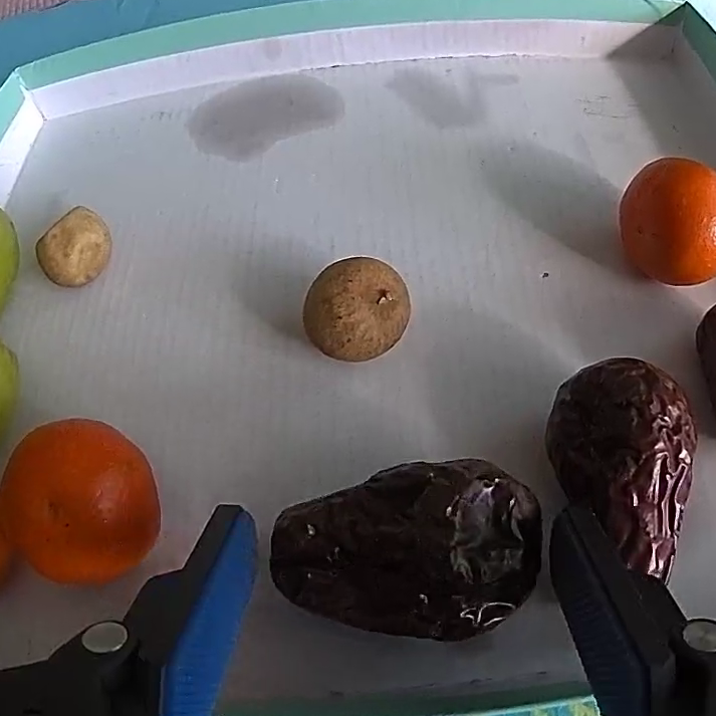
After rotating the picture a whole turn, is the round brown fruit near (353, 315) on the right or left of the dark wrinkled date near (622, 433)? Left
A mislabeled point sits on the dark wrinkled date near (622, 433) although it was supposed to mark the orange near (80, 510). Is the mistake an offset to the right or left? Right
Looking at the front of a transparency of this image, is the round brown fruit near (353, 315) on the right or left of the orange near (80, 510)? Right
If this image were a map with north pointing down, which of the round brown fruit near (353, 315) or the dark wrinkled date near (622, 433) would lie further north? The dark wrinkled date
